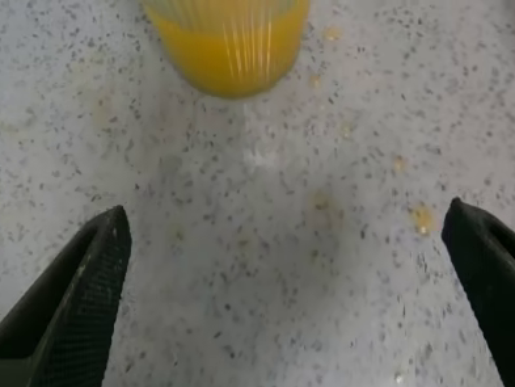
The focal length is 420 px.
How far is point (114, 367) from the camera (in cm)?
20.6
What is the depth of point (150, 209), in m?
0.215
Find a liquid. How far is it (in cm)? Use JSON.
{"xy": [229, 38], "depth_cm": 16.6}
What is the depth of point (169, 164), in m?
0.218
